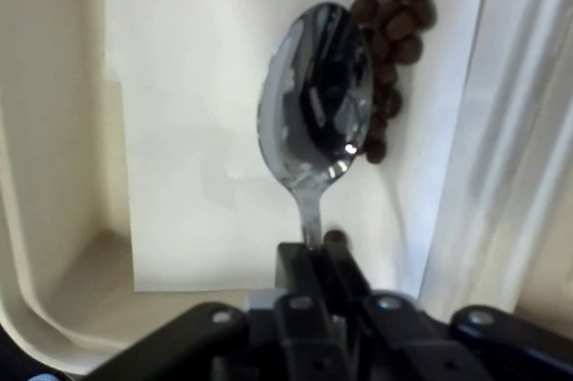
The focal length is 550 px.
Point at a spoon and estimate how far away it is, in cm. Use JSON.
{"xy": [316, 91], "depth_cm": 15.7}
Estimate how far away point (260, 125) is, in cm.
16.8
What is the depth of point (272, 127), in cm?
16.4
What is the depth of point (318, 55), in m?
0.155
